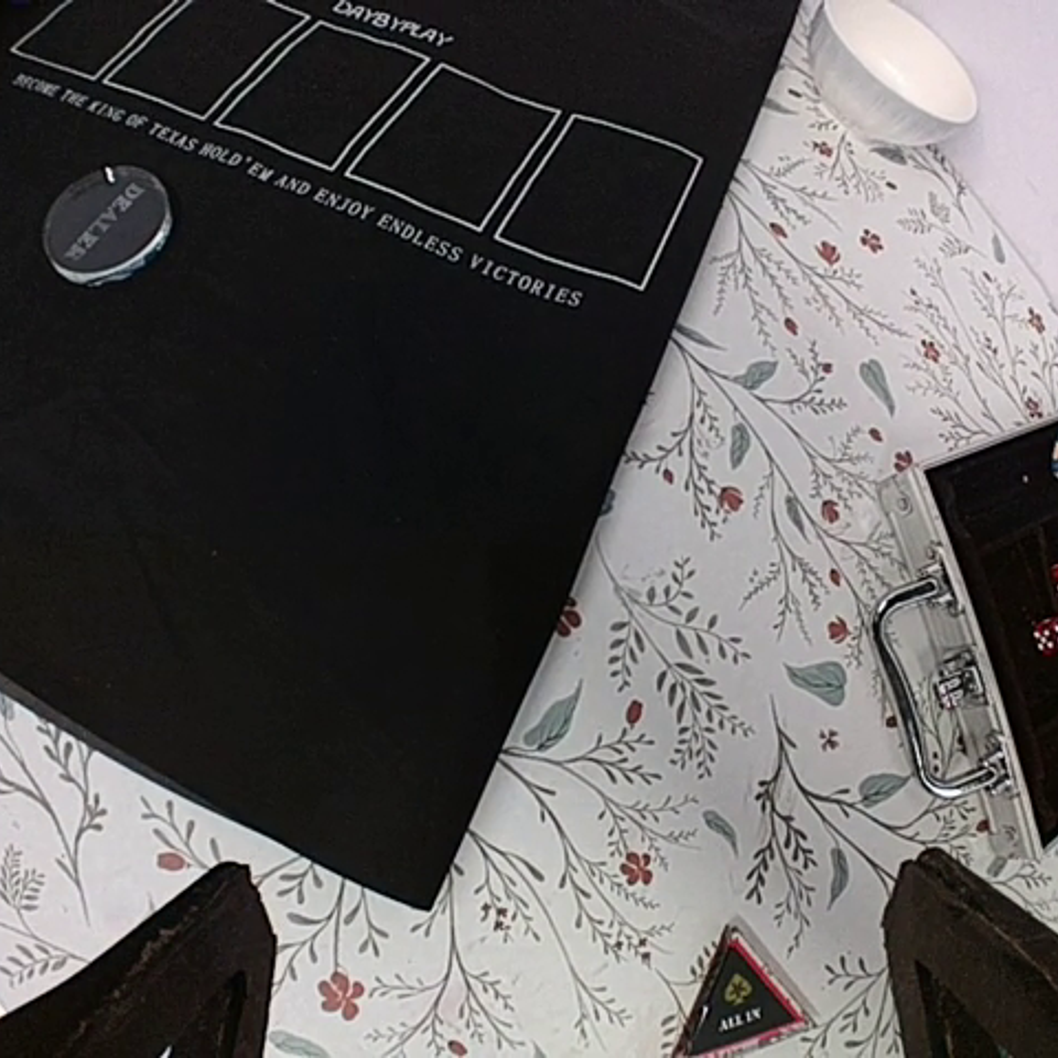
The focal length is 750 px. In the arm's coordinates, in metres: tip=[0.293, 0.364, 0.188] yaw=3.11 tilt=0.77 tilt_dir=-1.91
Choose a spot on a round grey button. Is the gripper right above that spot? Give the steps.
Round grey button: pixel (104, 230)
Going straight down, the gripper lands at: (445, 809)
Error right in the image ≈ -0.160 m
Error up in the image ≈ 0.226 m
Image right, in the arm's axes = (cos(yaw), sin(yaw)) = (cos(3.11), sin(3.11)) = (-1.000, 0.032)
Image up, in the arm's axes = (-sin(yaw), cos(yaw)) = (-0.032, -1.000)
Move = error right × image right + error up × image up = -0.160 × (-1.000, 0.032) + 0.226 × (-0.032, -1.000) = (0.153, -0.231) m
Target = tip + move = (0.293, 0.364) + (0.153, -0.231) = (0.446, 0.133) m
Length of the move = √(0.153² + (-0.231)²) = 0.277 m
Lined up (within 0.02 m)? 0.277 ≥ 0.02, so no
